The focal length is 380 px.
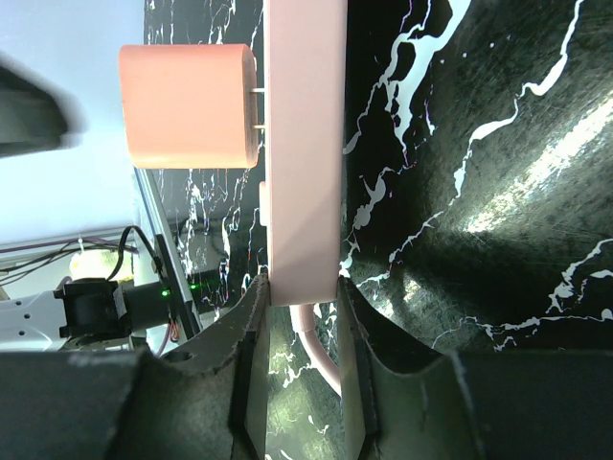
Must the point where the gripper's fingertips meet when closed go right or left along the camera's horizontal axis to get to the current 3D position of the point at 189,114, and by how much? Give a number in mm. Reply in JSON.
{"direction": "left", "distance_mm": 39}

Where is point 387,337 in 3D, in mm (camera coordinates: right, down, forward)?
(17, 23, 85)

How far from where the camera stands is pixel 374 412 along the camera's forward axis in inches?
2.40

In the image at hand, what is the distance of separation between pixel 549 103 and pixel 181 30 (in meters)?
0.336

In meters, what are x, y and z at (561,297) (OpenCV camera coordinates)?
(0.068, 0.017, 0.100)

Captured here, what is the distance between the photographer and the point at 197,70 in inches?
4.83

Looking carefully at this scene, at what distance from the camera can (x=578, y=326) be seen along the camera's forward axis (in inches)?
3.84

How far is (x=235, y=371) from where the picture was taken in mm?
64

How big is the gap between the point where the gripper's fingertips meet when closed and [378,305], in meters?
0.037

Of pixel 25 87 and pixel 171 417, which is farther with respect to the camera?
pixel 25 87

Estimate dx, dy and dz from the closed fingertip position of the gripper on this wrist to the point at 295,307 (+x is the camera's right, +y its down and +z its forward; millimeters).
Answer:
(-4, 11, 5)

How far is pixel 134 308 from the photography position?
49.9 cm

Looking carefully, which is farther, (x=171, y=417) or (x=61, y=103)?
(x=61, y=103)

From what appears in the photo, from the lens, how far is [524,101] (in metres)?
0.100

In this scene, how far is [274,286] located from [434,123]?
3.14 inches

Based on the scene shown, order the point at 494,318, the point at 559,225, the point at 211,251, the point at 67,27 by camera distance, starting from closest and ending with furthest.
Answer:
the point at 559,225
the point at 494,318
the point at 211,251
the point at 67,27

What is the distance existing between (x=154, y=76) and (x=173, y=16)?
28.4cm

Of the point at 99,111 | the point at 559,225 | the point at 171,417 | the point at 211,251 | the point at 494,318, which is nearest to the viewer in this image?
the point at 171,417

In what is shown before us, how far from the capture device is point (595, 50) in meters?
0.085

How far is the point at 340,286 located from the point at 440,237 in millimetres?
39

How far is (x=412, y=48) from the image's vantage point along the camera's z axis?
0.418ft

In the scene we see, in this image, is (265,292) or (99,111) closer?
(265,292)

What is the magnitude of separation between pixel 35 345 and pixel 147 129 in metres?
0.419

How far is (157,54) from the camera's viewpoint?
0.122 metres

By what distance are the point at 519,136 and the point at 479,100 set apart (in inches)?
0.66

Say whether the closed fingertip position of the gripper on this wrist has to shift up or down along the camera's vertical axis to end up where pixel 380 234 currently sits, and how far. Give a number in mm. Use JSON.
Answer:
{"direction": "up", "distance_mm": 19}

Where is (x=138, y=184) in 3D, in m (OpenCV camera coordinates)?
(-0.311, -0.090, 0.676)
